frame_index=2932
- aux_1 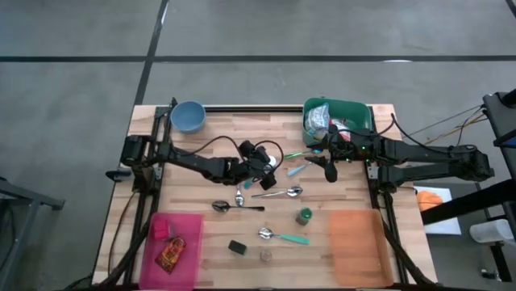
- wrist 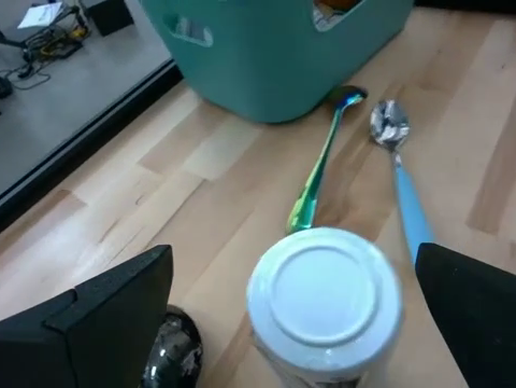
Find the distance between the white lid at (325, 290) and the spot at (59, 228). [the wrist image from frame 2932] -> 261 millimetres.
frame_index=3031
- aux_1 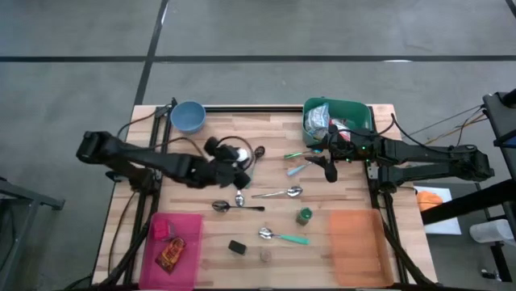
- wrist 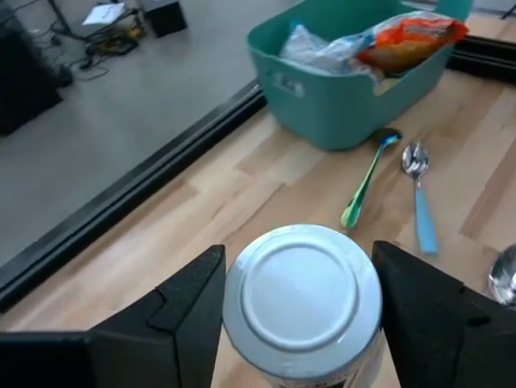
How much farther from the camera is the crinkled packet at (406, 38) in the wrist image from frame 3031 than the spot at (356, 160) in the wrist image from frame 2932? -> 126 millimetres.
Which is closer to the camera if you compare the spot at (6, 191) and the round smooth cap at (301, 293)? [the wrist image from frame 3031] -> The round smooth cap at (301, 293).
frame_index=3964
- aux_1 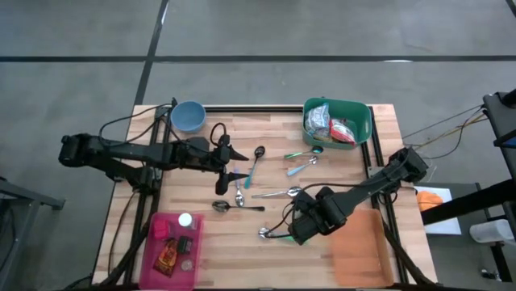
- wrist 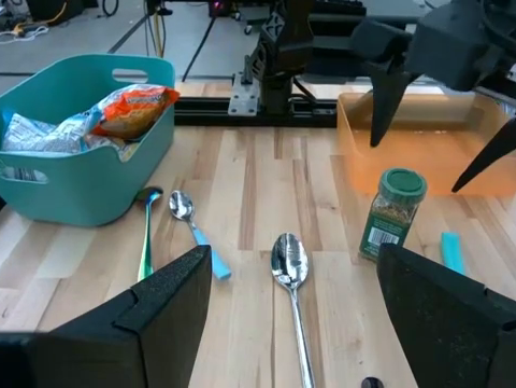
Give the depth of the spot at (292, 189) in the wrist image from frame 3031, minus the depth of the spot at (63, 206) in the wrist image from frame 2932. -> 112 millimetres.
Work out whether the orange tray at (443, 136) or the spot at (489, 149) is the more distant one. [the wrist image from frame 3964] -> The orange tray at (443, 136).
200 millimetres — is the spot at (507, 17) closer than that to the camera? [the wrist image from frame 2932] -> No.
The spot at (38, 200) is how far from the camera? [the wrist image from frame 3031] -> 1838 millimetres.
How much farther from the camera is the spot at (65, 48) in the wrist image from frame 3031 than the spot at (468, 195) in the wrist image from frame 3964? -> 2497 millimetres.
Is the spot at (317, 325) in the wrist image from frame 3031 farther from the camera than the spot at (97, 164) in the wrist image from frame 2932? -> No.
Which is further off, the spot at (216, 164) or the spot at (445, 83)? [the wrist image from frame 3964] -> The spot at (216, 164).
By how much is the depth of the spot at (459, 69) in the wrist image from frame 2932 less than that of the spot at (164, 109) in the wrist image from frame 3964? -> 183 millimetres.
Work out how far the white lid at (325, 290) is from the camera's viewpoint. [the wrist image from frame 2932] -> 101 millimetres.
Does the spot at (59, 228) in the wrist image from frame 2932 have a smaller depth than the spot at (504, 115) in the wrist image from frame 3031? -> Yes.
